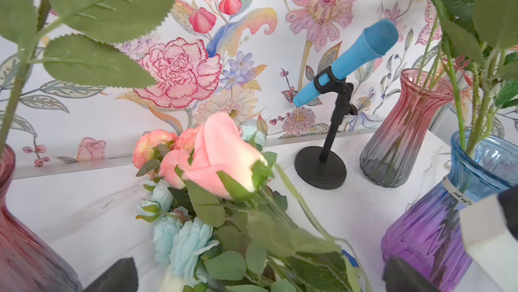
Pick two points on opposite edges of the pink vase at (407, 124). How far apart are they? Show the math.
Actual span ≈ 20.4 cm
Endpoints: (378, 184), (426, 88)
Span in pixels = √((426 - 378)² + (184 - 88)²) = 107 px
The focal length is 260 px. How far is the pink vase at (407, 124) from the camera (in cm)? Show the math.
Depth = focal length × actual span / span in pixels = 260 × 20.4 / 107 = 49.6 cm
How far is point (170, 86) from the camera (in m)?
0.477
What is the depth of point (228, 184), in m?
0.175
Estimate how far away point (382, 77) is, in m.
0.655
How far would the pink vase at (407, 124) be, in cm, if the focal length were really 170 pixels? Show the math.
Depth = focal length × actual span / span in pixels = 170 × 20.4 / 107 = 32.4 cm
